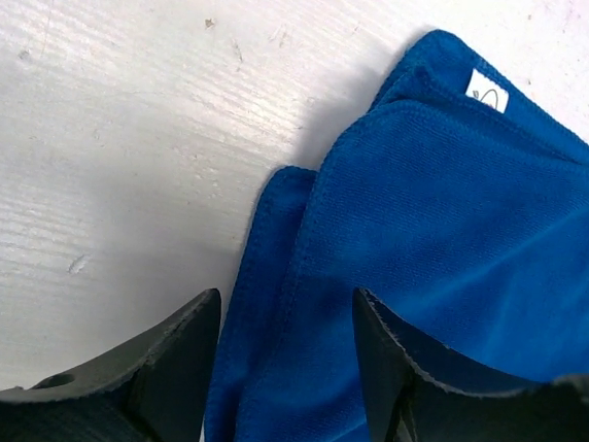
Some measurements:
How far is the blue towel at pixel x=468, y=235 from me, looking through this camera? 17.7 cm
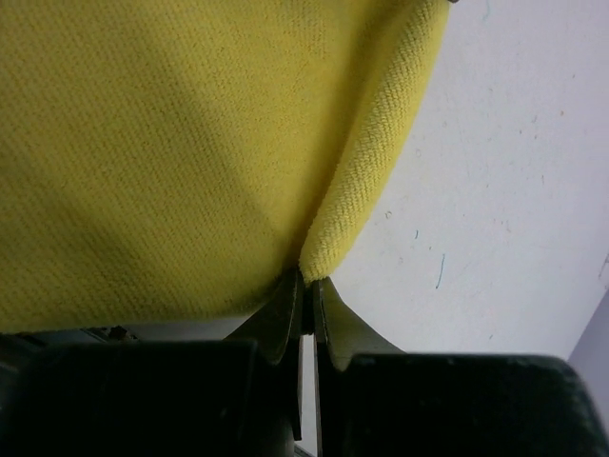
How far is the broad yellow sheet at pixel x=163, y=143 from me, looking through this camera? 10.8 cm
